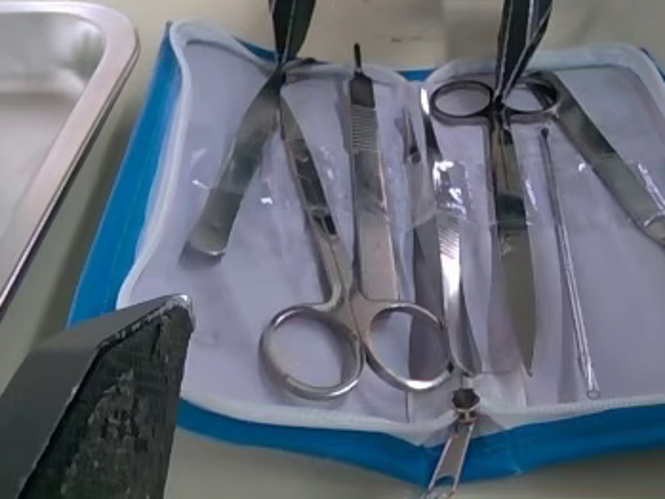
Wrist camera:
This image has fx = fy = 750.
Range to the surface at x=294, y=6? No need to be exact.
0.26 m
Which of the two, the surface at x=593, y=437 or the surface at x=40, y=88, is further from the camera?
the surface at x=40, y=88
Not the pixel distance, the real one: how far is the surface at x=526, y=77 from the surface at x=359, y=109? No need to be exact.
0.06 m
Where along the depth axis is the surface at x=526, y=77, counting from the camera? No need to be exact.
0.26 m
